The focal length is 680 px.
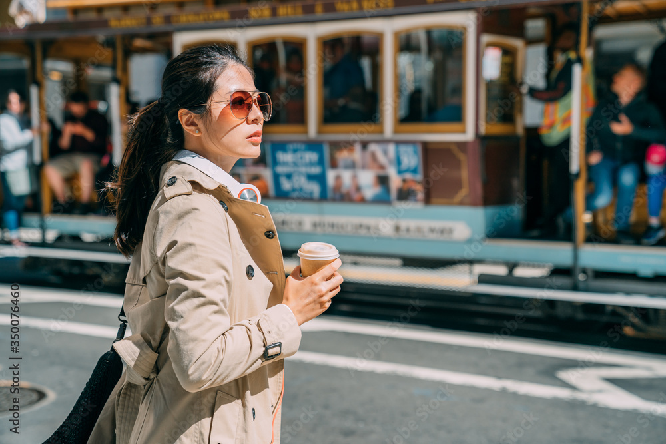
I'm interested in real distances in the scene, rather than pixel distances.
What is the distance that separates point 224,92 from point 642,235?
20.3ft

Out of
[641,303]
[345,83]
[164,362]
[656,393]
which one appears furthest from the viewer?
[345,83]

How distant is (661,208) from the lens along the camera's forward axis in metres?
6.65

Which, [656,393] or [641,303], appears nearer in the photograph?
[656,393]

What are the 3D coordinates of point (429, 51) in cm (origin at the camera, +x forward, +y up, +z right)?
(698, 175, 99)

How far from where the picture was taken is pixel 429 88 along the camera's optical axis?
707 cm

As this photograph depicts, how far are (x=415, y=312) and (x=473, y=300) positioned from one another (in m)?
0.70

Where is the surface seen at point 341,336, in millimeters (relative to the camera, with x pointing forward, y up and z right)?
(6203, -1048, 82)

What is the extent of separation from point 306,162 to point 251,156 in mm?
5850

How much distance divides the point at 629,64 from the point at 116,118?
6196 millimetres

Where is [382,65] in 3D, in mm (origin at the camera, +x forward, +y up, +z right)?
(7199, 1662, 527)

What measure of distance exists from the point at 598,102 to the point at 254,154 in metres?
6.22

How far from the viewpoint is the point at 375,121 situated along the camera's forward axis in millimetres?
7344

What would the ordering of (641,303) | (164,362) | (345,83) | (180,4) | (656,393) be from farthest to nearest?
(180,4) → (345,83) → (641,303) → (656,393) → (164,362)

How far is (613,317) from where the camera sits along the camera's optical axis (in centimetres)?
649

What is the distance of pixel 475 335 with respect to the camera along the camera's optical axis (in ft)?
20.3

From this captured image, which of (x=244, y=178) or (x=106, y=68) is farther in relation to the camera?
(x=106, y=68)

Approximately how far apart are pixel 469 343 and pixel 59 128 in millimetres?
6940

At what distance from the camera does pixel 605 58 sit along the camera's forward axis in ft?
25.2

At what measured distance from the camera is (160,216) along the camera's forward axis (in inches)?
62.2

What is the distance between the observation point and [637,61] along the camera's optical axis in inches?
292

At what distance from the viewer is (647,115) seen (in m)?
6.81

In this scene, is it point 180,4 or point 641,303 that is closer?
point 641,303
